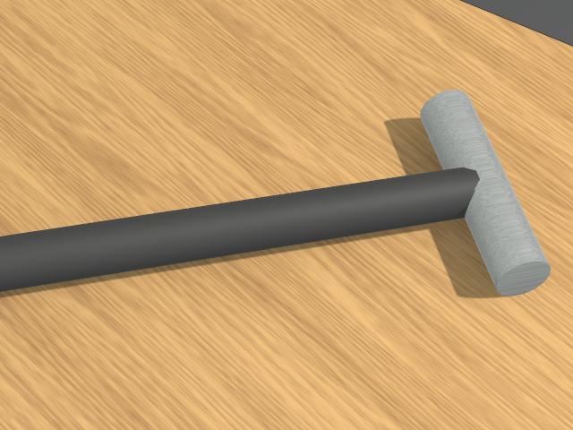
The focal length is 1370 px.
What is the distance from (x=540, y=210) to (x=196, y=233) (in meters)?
0.178

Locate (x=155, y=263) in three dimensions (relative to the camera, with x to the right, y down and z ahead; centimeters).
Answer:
(-6.0, 2.2, 62.3)

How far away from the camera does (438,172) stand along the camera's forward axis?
0.658m

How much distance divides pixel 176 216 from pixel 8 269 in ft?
0.259

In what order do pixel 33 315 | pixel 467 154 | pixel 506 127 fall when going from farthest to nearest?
pixel 506 127, pixel 467 154, pixel 33 315

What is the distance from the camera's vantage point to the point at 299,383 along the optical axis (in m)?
0.604

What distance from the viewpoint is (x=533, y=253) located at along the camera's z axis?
0.629m

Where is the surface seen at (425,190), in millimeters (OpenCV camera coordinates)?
(66, -12, 649)

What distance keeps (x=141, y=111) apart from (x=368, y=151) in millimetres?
117

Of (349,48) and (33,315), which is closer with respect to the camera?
(33,315)

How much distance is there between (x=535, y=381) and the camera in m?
0.617

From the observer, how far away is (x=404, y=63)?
737 millimetres

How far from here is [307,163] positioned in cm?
68.5

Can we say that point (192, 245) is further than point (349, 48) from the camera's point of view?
No

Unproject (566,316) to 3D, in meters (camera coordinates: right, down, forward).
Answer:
(0.131, 0.048, 0.642)

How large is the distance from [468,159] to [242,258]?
0.396ft

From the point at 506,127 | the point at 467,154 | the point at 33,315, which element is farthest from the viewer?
the point at 506,127

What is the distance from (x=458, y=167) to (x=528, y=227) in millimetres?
48

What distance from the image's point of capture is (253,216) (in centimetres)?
62.9

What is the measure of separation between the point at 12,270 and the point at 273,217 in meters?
0.120

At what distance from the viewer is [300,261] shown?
25.45 inches

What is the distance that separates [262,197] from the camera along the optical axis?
25.13 inches
